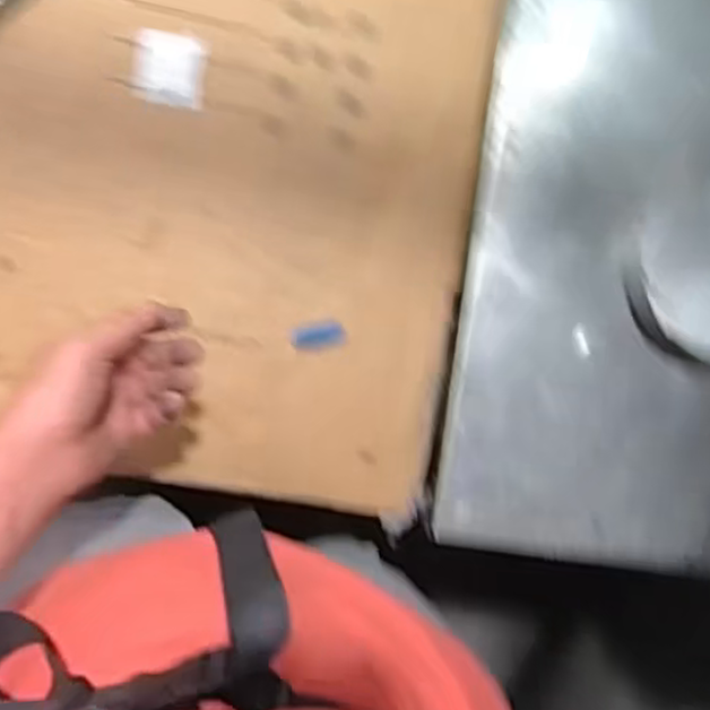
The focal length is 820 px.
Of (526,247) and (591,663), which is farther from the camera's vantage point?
(591,663)

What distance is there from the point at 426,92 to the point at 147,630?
45.4 centimetres

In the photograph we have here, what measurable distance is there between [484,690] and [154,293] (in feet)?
1.255

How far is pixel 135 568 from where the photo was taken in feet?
1.757

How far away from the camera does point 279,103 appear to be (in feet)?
2.181

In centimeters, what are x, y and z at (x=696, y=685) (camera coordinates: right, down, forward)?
(57.4, 54.8, 137.9)

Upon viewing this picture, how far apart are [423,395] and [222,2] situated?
0.361 meters

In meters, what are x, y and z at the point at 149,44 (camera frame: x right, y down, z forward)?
(-0.163, -0.249, 0.647)

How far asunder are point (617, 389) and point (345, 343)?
0.765 ft

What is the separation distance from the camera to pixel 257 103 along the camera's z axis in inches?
26.11

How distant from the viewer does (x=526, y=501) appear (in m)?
0.676

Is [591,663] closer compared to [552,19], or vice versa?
[552,19]

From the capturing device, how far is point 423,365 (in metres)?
0.686

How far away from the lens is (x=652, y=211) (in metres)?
0.655

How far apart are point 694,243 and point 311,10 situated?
1.202ft

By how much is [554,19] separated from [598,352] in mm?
279

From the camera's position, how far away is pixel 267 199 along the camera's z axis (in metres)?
0.673

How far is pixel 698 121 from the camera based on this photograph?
2.189 feet

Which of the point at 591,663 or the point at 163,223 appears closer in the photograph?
the point at 163,223

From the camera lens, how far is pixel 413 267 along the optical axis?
68.1 cm

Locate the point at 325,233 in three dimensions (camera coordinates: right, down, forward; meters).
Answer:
(-0.024, -0.103, 0.682)
